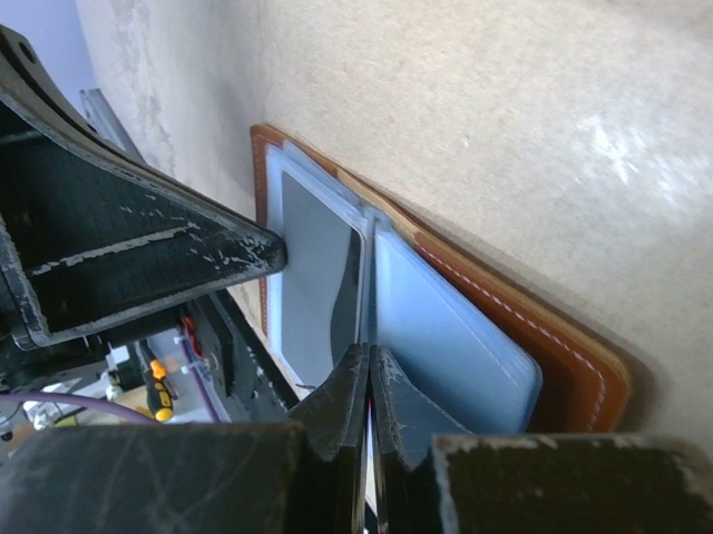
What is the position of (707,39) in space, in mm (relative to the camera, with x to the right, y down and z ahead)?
(47, -30, 62)

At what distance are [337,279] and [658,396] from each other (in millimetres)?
98

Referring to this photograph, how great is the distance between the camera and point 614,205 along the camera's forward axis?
80 mm

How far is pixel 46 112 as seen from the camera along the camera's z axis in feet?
0.495

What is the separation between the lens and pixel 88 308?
0.542 ft

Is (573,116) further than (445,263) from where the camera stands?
No

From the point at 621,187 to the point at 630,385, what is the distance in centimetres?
3.6

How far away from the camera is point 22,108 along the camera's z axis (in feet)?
0.464

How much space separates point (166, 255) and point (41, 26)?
0.460m

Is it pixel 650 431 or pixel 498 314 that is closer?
pixel 650 431

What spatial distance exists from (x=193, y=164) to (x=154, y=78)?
0.218 ft

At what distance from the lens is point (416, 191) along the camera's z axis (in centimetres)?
12.4

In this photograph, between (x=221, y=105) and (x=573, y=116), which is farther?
(x=221, y=105)

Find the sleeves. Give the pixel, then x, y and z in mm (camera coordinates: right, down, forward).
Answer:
(447, 345), at (22, 19, 118)

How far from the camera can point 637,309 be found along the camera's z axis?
0.082 metres

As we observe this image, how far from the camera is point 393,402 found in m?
0.094

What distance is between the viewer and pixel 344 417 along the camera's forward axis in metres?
0.086

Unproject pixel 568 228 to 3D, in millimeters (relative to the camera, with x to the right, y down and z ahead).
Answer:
(40, -7, 89)
